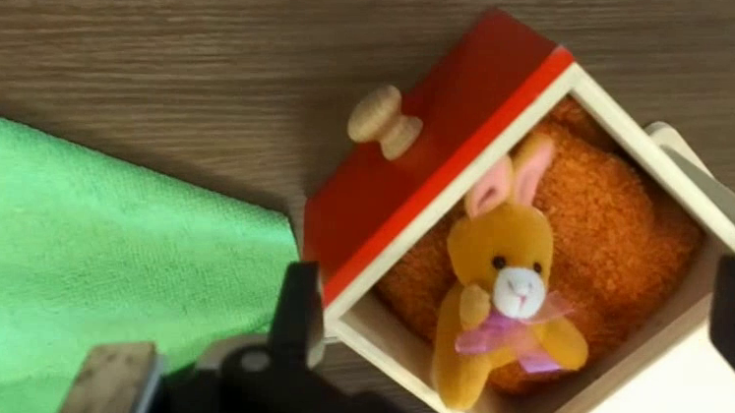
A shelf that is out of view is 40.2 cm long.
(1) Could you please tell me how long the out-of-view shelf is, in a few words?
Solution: 40.2 cm
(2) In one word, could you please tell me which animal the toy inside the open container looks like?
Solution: Rabbit
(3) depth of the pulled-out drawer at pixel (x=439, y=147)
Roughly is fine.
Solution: 243 millimeters, roughly.
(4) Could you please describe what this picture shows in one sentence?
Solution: A plush rabbit with a purple ribbon lies on fuzzy orange material in a red-fronted wooden drawer, beside a green cloth on a wood-grain surface.
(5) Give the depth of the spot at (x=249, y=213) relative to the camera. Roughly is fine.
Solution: 323 millimeters from the camera.
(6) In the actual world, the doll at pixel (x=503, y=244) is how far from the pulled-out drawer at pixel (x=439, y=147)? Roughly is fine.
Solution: 40 millimeters
